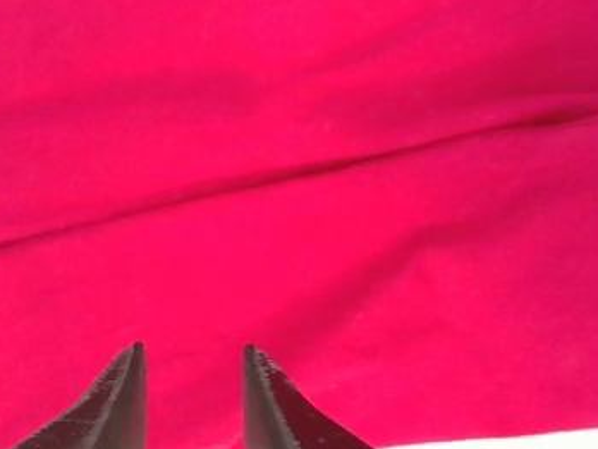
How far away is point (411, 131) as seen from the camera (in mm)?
237

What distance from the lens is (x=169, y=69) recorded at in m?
0.231

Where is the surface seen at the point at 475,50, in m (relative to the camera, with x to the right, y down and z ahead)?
(0.057, -0.057, 0.237)

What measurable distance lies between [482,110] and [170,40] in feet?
0.351

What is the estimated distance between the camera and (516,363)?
0.247m

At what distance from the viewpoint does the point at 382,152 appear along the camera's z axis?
0.237 meters

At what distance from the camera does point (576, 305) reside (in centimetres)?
24.5

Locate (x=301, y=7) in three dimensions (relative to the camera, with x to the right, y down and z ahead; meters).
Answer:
(0.000, -0.072, 0.232)

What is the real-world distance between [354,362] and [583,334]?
79 millimetres

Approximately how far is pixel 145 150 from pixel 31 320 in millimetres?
75

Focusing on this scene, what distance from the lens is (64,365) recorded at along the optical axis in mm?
237

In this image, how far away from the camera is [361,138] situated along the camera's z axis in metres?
0.236

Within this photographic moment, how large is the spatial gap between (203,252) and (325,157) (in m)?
0.053

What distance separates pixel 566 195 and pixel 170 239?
0.135 m

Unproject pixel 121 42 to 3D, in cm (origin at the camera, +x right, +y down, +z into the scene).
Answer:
(-6.1, -6.3, 22.9)

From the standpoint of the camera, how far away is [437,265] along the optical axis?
9.53 inches

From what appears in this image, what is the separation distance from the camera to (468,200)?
0.787 ft

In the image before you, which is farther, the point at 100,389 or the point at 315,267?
the point at 315,267

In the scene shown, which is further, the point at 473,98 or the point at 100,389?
the point at 473,98

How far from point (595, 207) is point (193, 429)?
160 millimetres

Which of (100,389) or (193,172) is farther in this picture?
(193,172)
